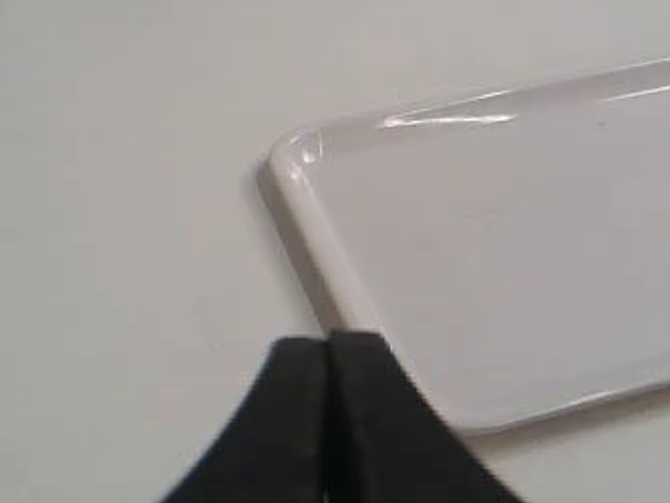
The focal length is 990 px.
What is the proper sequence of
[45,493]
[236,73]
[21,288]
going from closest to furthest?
[45,493], [21,288], [236,73]

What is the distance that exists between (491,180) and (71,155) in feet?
0.67

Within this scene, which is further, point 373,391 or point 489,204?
point 489,204

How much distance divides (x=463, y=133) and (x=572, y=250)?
0.287 ft

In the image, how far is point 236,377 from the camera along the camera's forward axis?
0.37 metres

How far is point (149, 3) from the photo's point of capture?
0.59 meters

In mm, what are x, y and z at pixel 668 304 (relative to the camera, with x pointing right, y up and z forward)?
(126, -20, 381)

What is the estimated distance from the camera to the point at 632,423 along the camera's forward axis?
1.130 feet

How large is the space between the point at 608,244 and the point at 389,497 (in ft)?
1.12

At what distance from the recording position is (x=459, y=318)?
379mm

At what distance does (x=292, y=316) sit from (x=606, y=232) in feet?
0.44

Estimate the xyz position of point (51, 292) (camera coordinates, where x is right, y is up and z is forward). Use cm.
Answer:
(-12.0, -1.7, 41.8)

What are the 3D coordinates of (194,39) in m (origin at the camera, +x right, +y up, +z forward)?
(-0.080, 0.121, 0.554)

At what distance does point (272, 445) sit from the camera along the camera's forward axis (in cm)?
9.0

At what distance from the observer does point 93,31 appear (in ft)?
1.88

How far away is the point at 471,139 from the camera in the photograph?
45.6 centimetres

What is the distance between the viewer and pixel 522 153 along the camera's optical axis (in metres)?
0.45

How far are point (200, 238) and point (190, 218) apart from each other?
0.01m

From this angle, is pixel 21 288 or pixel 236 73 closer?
pixel 21 288

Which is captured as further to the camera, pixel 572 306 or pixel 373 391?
pixel 572 306

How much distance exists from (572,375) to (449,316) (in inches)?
1.97

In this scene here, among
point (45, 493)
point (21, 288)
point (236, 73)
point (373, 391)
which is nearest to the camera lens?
point (373, 391)

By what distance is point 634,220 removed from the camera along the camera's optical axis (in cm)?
41.4
